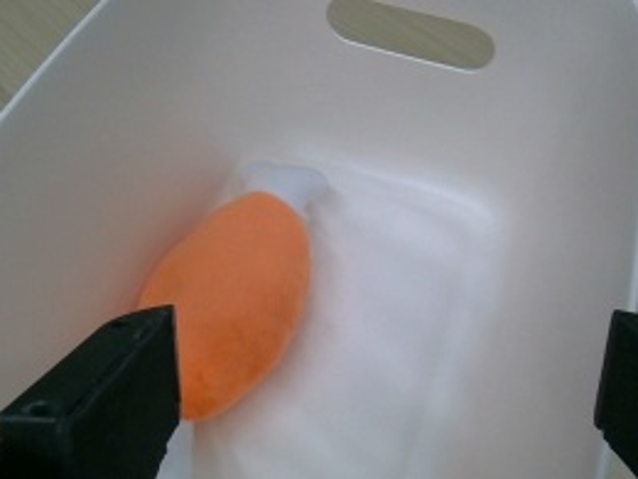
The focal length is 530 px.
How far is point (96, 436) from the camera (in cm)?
6.9
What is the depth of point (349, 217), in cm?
32.4
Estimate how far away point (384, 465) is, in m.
0.26
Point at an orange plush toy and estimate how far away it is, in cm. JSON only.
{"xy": [234, 273], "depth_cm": 24.8}
